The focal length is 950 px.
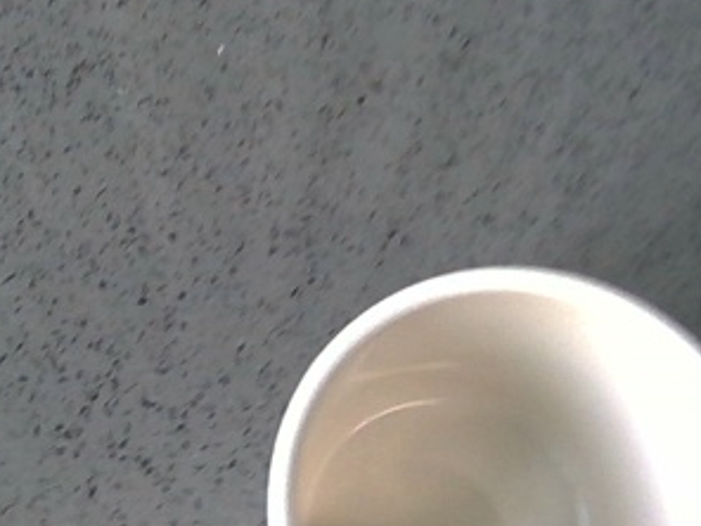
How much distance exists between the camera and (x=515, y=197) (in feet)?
0.964

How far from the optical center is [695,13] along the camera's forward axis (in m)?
0.323

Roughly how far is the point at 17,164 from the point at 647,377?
0.618 ft

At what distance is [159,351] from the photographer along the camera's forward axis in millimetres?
266

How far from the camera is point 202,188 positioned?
0.934 ft

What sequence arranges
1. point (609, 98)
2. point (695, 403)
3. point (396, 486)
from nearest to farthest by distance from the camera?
point (695, 403)
point (396, 486)
point (609, 98)

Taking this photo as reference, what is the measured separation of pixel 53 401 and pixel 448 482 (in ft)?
0.369

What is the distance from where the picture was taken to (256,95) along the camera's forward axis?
298mm

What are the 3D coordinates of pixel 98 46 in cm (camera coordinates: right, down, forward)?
(-8.0, -6.8, 29.9)

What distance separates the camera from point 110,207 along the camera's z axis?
0.280 metres

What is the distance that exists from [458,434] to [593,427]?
0.039 meters

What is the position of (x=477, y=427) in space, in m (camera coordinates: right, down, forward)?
(0.034, 0.045, 0.261)

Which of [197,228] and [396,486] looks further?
[197,228]

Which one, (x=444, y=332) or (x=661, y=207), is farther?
(x=661, y=207)

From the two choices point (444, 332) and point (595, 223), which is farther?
point (595, 223)

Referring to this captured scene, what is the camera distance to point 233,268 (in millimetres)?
277

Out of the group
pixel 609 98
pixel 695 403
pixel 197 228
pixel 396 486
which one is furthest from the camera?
pixel 609 98

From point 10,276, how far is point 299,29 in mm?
119

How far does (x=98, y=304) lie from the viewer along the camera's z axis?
269mm

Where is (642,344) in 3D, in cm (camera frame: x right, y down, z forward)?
(5.7, 1.7, 19.5)

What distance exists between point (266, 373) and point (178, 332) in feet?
0.092

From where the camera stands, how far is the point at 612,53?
0.315 metres

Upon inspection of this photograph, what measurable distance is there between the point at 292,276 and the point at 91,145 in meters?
0.074
